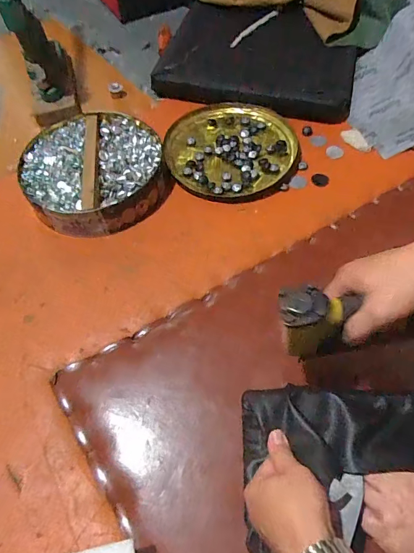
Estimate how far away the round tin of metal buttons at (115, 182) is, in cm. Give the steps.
Edges: (17, 180), (174, 180)
True span ≈ 28.8 cm
Span in the image = 174 - 17 = 157 px
Focal length ≈ 390 px
Depth = focal length · true span / span in the image = 390 · 28.8 / 157 = 71.5 cm
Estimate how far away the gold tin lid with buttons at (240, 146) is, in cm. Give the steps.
Edges: (163, 152), (300, 152)
True span ≈ 27.0 cm
Span in the image = 300 - 163 = 137 px
Depth = focal length · true span / span in the image = 390 · 27.0 / 137 = 76.9 cm
